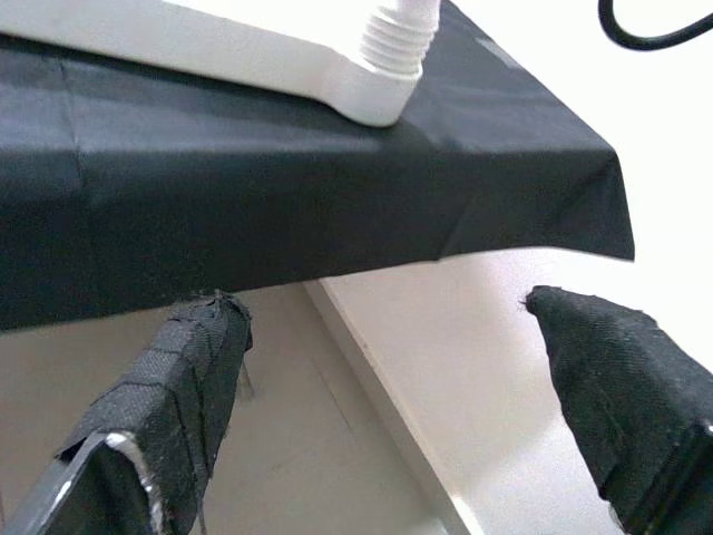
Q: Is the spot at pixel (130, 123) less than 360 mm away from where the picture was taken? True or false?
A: true
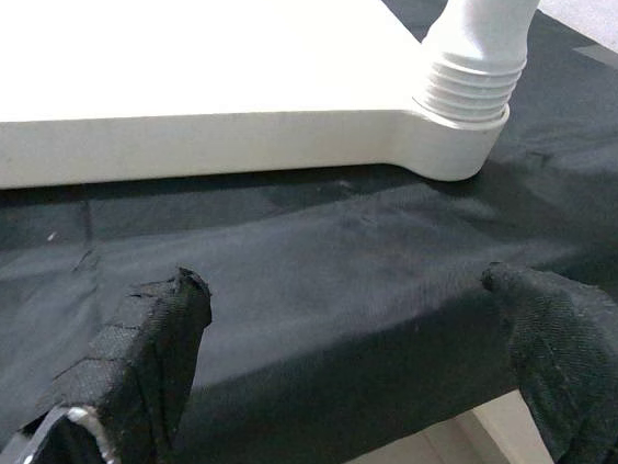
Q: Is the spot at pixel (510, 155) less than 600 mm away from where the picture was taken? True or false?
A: true
